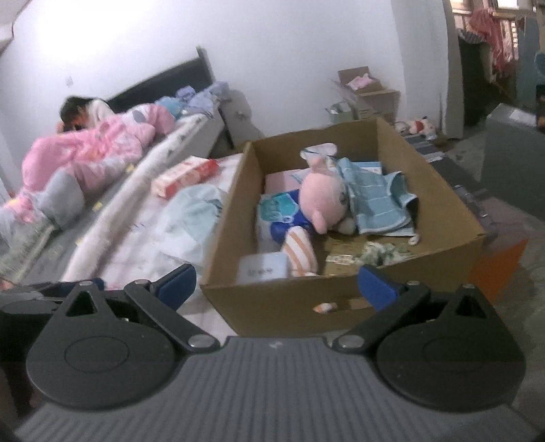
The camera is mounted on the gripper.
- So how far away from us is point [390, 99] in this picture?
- Around 1.527 m
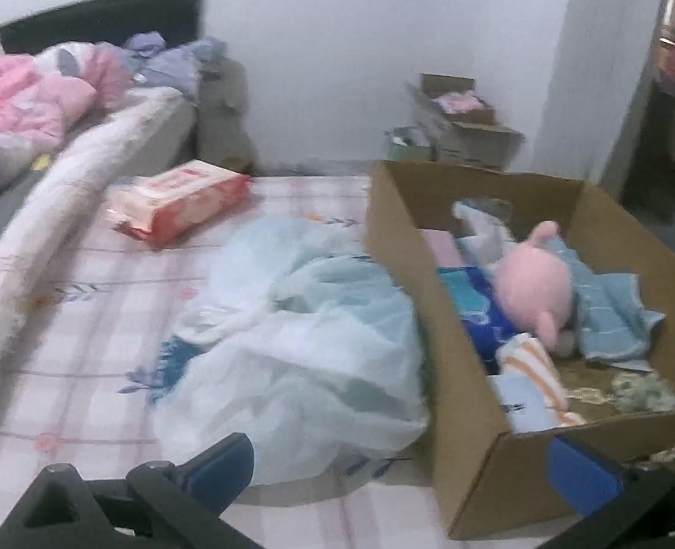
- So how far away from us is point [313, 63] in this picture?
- Around 1.852 m
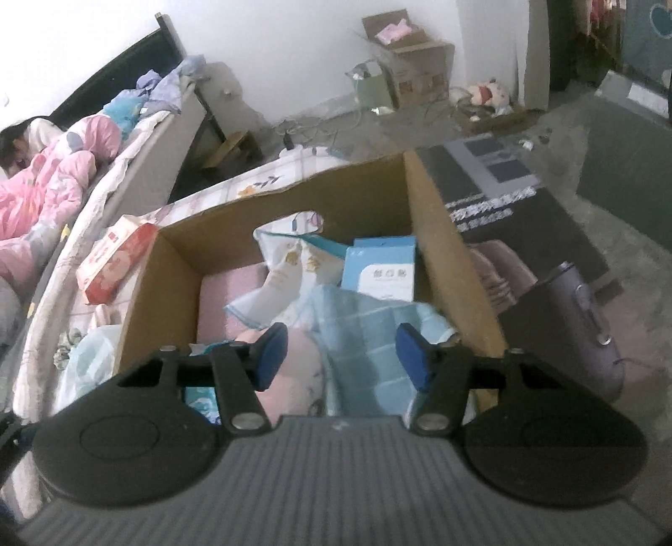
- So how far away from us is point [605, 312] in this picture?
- Around 0.297 m
